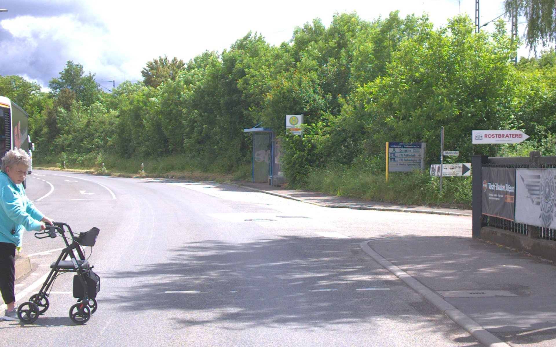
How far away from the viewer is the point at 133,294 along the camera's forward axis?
10856 millimetres

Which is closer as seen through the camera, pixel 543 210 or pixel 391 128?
pixel 543 210

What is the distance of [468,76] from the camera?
35.1 metres

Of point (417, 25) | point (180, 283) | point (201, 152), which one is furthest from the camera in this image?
point (201, 152)

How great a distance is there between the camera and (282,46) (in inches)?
2298

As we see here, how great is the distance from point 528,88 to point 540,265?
2362cm

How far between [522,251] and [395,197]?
65.9 feet

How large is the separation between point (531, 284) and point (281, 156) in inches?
1447

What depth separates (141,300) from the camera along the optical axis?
406 inches

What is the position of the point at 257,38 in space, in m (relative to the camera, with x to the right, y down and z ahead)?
(-1.18, -8.37, 63.26)

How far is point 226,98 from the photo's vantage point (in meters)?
62.7

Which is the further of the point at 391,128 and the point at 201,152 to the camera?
the point at 201,152

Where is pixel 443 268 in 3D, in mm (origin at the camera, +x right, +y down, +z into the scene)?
(2147, 1258, 12706)

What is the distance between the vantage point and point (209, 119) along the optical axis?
63.1m

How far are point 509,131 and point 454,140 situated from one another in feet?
9.09

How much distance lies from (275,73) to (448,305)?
45.7 m

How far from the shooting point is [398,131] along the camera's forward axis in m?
37.8

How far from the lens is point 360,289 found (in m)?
11.2

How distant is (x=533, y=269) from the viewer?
1243 cm

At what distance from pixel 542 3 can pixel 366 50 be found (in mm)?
22728

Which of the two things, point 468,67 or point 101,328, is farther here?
point 468,67

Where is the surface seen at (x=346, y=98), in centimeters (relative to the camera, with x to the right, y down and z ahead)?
(333, -338, 4714)

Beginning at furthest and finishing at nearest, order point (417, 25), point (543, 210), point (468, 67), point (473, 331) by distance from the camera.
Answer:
point (417, 25), point (468, 67), point (543, 210), point (473, 331)
